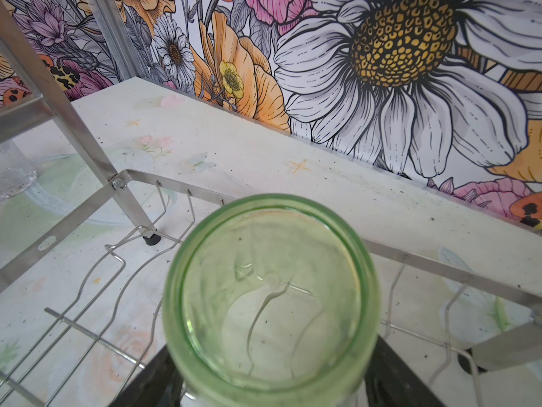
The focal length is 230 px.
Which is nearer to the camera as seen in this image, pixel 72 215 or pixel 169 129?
pixel 72 215

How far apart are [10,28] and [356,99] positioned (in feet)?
1.032

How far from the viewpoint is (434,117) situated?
0.265 m

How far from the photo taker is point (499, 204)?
270mm

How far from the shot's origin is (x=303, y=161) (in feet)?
1.097

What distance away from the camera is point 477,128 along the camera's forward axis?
245mm

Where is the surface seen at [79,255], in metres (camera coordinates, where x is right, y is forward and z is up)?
(-0.210, 0.252, -0.053)

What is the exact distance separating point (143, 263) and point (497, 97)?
0.387 meters

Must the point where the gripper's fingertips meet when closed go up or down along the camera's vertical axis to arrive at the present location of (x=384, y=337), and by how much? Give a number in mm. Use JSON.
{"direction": "down", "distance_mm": 47}

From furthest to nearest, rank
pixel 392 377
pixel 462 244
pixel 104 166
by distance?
pixel 462 244, pixel 104 166, pixel 392 377

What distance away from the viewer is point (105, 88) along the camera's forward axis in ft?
2.008

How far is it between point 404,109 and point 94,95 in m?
0.624

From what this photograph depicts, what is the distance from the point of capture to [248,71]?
40.4 cm

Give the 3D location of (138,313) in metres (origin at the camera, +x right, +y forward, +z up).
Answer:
(-0.121, 0.205, -0.094)

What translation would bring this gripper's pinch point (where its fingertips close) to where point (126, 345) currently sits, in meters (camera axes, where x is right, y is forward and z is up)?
(-0.122, 0.097, -0.056)

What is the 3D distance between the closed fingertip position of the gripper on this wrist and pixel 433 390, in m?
0.150

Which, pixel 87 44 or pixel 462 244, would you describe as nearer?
pixel 462 244

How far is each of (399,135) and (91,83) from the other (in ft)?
2.292

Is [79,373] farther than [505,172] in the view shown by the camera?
No

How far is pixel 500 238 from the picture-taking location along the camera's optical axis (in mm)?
233

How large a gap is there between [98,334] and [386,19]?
39.8 cm

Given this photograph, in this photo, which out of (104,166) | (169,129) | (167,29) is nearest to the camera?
(104,166)

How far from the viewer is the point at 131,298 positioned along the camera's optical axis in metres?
0.215

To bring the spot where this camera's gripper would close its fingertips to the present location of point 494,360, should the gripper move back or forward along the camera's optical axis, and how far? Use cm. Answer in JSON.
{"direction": "forward", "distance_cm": 4.9}

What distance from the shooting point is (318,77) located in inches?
12.98

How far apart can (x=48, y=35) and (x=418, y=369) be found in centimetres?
80.0

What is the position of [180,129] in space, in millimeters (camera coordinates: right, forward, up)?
(-161, 414, 121)
